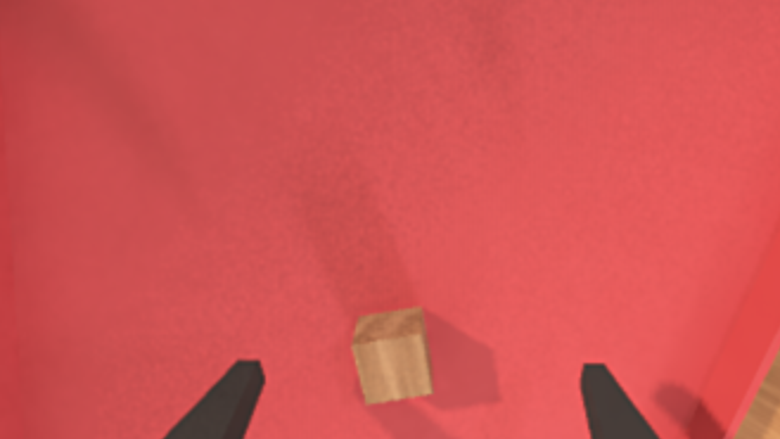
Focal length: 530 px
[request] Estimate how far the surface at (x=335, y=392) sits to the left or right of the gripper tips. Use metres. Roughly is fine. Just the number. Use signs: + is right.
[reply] -0.03
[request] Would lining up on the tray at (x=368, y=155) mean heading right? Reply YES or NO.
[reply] NO
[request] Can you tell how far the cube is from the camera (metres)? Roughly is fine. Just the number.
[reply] 0.14
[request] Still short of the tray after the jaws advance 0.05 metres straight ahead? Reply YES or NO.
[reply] NO
